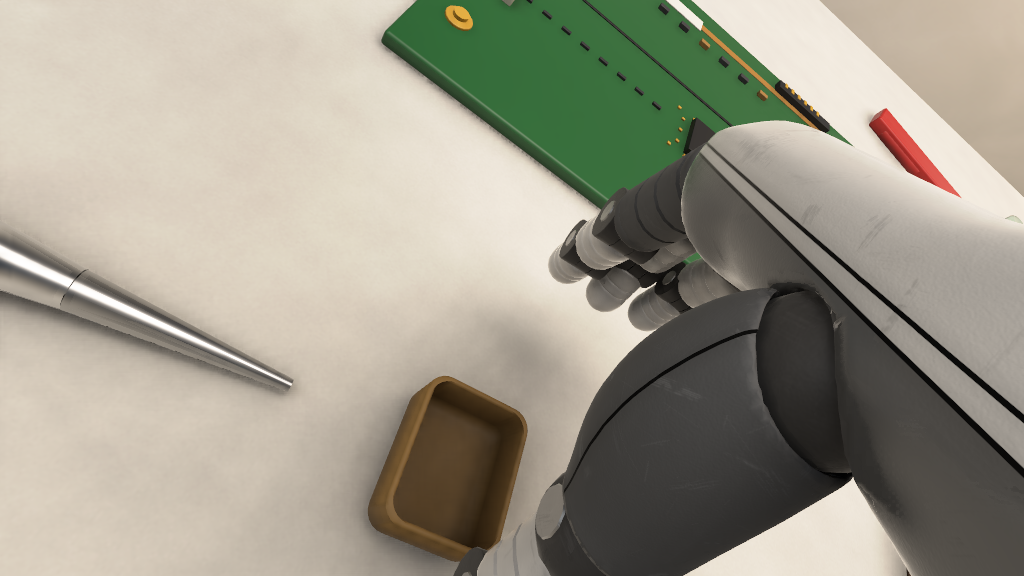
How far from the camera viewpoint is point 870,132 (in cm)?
77.5

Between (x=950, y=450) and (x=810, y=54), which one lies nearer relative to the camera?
(x=950, y=450)

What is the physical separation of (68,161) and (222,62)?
9.9cm

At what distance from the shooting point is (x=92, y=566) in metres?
0.21

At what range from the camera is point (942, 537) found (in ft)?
0.23

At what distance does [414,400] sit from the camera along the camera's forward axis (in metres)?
0.28

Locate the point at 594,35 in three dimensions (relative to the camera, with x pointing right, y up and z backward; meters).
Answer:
(0.071, 0.219, -0.503)

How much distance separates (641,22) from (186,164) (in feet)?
1.44

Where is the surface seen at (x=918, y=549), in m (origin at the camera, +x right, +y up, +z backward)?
(0.053, -0.034, -0.076)

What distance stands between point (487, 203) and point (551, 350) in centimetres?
10.3

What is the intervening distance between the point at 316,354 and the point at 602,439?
0.20m

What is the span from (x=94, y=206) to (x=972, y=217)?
12.00 inches

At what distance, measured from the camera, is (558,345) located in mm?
354

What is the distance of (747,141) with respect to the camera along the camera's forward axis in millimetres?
141

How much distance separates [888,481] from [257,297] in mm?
261

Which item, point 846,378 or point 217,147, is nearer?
point 846,378

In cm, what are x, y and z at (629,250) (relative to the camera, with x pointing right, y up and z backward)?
(4.5, 1.4, -22.4)

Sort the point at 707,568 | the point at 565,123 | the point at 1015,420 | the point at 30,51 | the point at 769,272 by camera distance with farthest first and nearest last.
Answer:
the point at 565,123 > the point at 707,568 > the point at 30,51 > the point at 769,272 > the point at 1015,420

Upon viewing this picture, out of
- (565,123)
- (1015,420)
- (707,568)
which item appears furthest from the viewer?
(565,123)

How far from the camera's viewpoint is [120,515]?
0.707 feet

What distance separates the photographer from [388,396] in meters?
0.29

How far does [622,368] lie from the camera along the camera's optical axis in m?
0.12

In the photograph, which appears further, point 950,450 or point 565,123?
point 565,123
